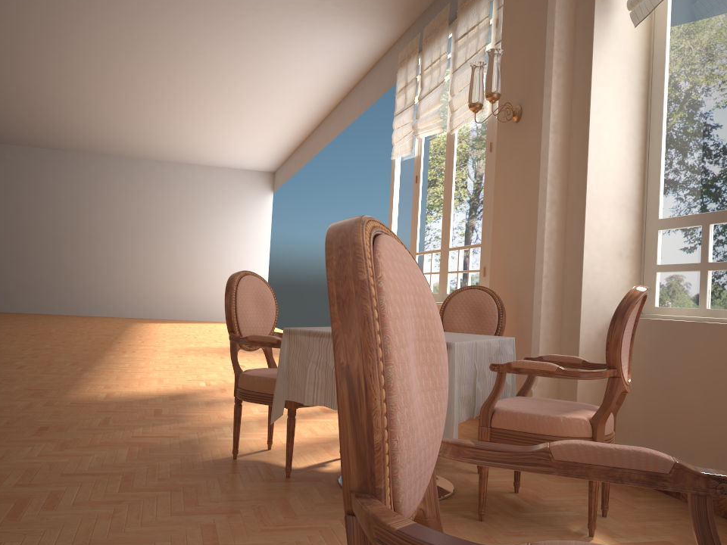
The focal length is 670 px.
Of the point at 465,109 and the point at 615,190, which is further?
the point at 465,109

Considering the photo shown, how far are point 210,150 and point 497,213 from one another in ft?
40.3

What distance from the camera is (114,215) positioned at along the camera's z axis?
16.6m

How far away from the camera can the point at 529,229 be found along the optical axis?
374cm

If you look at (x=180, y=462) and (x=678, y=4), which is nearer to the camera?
(x=180, y=462)

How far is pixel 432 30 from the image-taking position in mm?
6711

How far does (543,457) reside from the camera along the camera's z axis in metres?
1.02

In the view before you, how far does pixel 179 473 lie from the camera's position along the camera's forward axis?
2.96 meters

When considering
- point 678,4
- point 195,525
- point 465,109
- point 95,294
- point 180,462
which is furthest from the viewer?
point 95,294

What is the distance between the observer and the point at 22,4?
775 centimetres

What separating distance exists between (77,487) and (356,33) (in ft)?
22.0

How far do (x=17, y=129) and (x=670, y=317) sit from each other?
47.4 feet

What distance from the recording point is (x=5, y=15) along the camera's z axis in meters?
8.12

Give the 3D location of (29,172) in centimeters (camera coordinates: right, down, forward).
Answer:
(-803, -240, 1607)

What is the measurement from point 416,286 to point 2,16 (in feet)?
29.8

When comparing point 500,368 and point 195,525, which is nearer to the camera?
point 195,525

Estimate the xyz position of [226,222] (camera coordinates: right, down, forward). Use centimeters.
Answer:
(-354, -130, 1736)

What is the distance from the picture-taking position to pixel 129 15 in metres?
7.93

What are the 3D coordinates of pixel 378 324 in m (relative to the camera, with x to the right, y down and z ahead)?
(0.02, 0.05, 0.70)

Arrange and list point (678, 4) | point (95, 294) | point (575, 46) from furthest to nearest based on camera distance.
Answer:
point (95, 294) → point (575, 46) → point (678, 4)

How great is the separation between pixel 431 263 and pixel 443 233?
1.21ft

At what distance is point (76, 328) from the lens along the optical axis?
1169 centimetres

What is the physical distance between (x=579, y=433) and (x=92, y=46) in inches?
344
